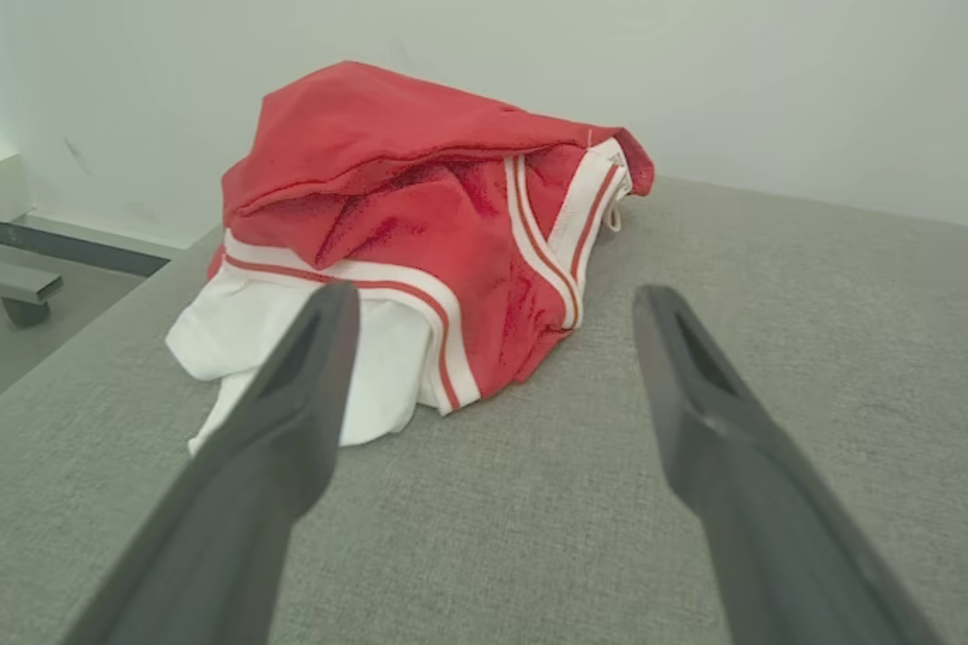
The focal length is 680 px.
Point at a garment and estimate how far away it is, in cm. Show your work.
Pixel: (414, 226)
Edge pixels: (222, 244), (570, 331)
Span in the image = √((570 - 222)² + (331 - 244)²) = 359 px
Physical span ≈ 15.4 cm
Distance = focal length · physical span / span in the image = 680 · 15.4 / 359 = 29.2 cm
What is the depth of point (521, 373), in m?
0.286
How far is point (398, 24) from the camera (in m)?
0.678
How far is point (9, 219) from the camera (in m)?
0.908
